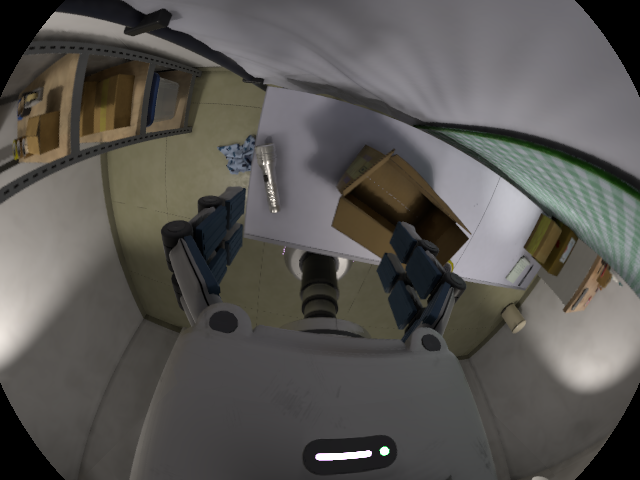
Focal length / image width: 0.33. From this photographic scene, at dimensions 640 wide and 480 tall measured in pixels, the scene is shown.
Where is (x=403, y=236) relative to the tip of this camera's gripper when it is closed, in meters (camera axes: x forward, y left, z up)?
(-0.012, -0.058, 0.000)

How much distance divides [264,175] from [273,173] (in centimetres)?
2.1

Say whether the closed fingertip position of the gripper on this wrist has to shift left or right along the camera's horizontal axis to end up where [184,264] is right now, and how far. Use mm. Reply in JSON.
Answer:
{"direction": "left", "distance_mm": 48}

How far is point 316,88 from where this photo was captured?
47.8 cm

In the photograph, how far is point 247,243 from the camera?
1434mm

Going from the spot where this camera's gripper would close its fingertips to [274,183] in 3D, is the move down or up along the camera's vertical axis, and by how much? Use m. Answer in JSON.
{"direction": "up", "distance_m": 0.126}

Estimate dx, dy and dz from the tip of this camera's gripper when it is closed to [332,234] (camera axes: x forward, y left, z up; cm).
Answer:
(41.2, -3.5, 1.2)

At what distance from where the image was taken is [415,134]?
0.424 meters

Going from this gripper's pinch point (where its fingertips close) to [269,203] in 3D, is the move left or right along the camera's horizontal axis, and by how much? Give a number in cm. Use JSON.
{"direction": "left", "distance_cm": 11.8}

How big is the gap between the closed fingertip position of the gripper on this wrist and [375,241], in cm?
29.0

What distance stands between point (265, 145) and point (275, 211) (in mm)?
159

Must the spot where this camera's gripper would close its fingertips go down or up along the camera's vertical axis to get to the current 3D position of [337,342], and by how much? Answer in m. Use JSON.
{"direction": "down", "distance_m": 0.031}

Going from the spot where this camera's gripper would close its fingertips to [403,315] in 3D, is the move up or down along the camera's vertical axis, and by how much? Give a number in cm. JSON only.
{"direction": "down", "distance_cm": 4.8}

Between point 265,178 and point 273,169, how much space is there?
2.7cm

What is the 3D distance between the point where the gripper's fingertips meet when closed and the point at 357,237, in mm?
265

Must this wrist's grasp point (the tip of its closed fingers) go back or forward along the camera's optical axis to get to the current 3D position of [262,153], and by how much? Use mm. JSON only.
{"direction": "forward", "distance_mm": 260}

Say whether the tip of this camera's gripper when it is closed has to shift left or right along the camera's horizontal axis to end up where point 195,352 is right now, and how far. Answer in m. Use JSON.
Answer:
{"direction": "left", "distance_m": 0.026}

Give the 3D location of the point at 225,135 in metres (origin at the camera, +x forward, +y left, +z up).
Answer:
(1.056, 0.558, 0.617)

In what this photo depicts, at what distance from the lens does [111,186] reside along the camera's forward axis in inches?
44.59

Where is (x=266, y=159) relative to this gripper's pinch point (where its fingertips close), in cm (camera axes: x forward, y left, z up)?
(26.9, 11.2, 16.9)
